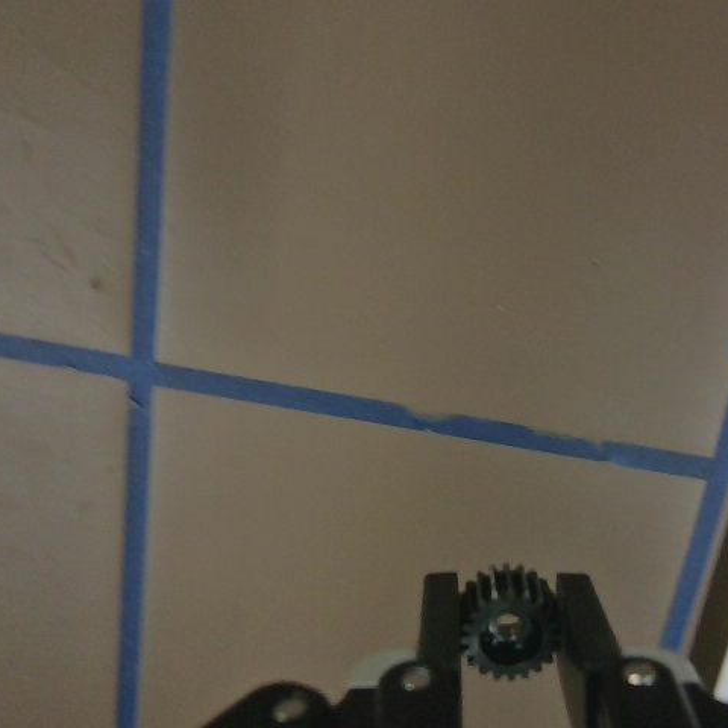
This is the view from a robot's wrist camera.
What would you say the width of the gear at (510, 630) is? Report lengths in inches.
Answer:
0.7
